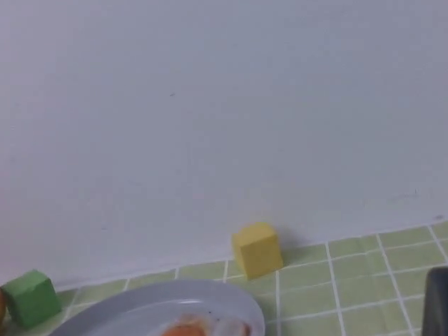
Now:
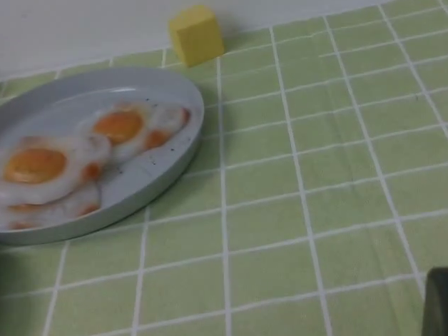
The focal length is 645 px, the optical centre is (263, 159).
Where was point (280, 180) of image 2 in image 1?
out of view
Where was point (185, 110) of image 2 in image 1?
[246, 326]
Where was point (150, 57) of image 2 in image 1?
[213, 268]
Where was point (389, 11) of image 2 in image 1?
[439, 233]
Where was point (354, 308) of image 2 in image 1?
out of view
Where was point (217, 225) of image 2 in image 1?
out of view
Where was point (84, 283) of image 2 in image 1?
out of view
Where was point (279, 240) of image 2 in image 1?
out of view
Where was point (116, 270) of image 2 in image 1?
out of view
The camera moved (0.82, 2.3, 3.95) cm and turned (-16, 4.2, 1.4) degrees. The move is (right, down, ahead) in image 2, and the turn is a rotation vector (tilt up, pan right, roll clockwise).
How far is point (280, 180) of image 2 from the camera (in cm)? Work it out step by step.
Same point in image 1: out of view, so can't triangulate
Depth ≈ 39.9 cm
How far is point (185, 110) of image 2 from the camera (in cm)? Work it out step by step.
Same point in image 1: (246, 326)
Lens distortion: small
Without the rotation = (246, 326) rotated by (16, -4.2, -1.4) degrees = (201, 143)
Shift in y = 143 - 110 = 33 px
Pixels from centre = 143 - 159 = -16 px
Depth = (focal length * move down - pixels from centre * move ahead) / shift = (645 * 2.3 - (-16) * 3.95) / 33 = (1483.5 - (-63.2)) / 33 = 1546.7 / 33 = 46.9 cm
